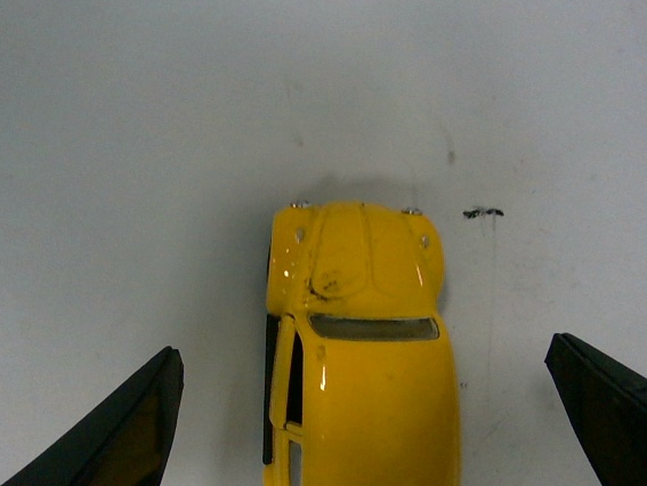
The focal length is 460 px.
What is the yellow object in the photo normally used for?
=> It is normally used for play, such as being rolled along by a child.
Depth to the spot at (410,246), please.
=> 4.5 inches
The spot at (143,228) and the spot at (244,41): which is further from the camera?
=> the spot at (244,41)
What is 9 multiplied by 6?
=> 54
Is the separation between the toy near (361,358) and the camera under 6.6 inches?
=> yes
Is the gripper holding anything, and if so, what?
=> No, it isn't holding anything.
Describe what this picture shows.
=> A yellow toy car lies on a pale, slightly marked surface, with two dark gripper fingers reaching in on either side.
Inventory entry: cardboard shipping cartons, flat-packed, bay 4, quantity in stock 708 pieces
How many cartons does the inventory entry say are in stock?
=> 708 pieces
